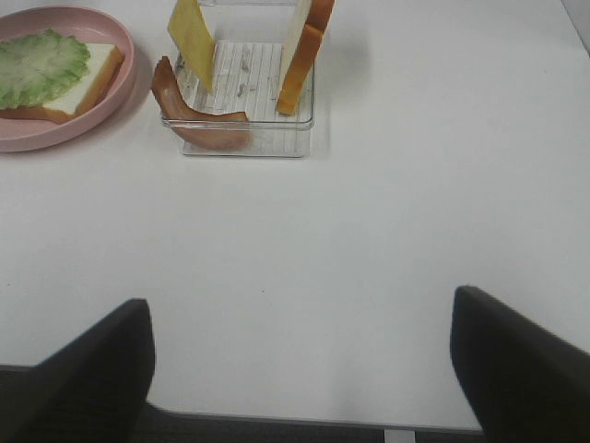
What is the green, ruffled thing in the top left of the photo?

It looks like a leaf of lettuce.

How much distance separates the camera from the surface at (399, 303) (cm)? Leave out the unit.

34.7

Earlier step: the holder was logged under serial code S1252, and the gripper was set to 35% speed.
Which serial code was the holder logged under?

The holder was logged under serial code S1252.

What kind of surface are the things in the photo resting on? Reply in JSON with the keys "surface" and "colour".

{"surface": "tabletop", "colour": "white"}

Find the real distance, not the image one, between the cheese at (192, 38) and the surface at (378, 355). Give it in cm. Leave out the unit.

34.4

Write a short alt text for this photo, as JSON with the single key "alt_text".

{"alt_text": "Sandwich ingredients on a pink plate and in a clear holder on a white table, with dark gripper fingers in the lower corners."}

